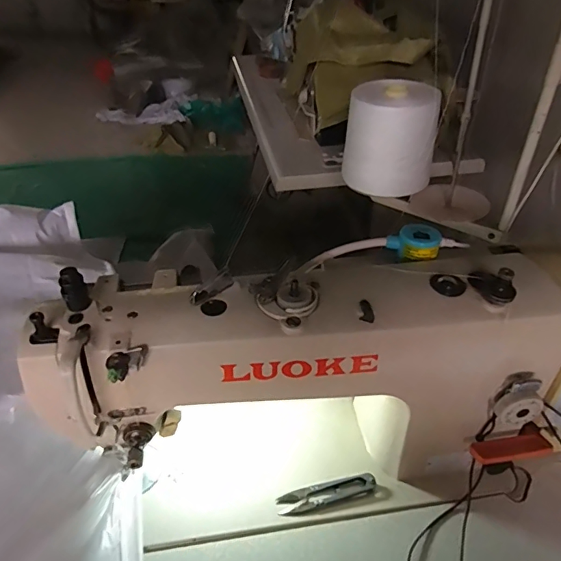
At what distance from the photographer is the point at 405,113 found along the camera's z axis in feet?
2.37

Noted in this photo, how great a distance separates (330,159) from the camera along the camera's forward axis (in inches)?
47.63

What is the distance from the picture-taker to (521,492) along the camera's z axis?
484 millimetres

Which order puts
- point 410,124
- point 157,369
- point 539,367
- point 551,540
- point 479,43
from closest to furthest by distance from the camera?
point 157,369
point 539,367
point 551,540
point 410,124
point 479,43

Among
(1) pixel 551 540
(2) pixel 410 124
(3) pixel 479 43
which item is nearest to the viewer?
(1) pixel 551 540

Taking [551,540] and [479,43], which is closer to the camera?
[551,540]

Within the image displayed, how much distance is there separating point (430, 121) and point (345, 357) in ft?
1.68

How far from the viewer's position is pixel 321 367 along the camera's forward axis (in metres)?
0.37

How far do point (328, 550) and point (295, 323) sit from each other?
0.780ft

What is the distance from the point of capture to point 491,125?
4.242ft

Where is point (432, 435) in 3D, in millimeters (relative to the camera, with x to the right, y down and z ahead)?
(150, 153, 458)

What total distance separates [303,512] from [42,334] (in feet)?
0.99

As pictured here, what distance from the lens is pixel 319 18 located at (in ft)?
3.97

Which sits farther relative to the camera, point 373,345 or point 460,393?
point 460,393

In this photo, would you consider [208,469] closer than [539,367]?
No

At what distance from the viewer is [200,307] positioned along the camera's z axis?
0.38 meters

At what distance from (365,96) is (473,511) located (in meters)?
0.60

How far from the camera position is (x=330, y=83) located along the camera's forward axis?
1.10m

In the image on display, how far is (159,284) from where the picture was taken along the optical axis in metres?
0.42

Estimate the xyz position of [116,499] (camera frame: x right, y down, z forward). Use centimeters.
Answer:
(-16.6, 22.1, 46.8)

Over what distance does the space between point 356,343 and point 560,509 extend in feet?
1.03

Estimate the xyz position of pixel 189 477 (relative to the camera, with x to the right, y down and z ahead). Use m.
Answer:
(-0.099, 0.213, 0.499)

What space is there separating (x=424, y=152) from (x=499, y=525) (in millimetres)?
544
